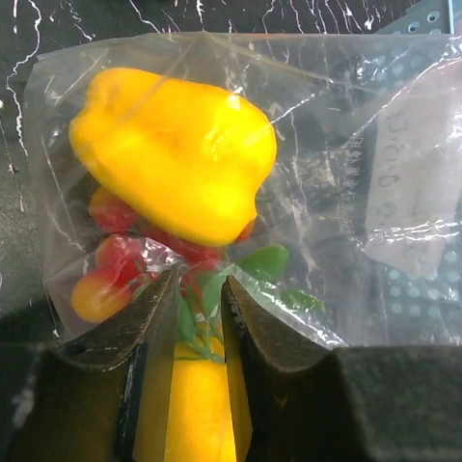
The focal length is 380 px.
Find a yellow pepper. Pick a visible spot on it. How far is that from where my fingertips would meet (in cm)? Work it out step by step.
Where the fingertips would meet: pixel (197, 282), depth: about 14.9 cm
Yellow pepper: pixel (182, 149), depth: about 16.0 cm
Ahead = object depth - fingertip depth = 16.0 - 14.9 = 1.1 cm
Right of the fingertips: about -0.6 cm
Down from the fingertips: about -5.5 cm
Distance = sqrt(ahead^2 + right^2 + down^2) = sqrt(1.1^2 + (-0.6)^2 + (-5.5)^2) = 5.6 cm
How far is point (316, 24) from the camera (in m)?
0.323
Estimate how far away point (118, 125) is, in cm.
16.1
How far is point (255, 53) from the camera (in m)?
0.272
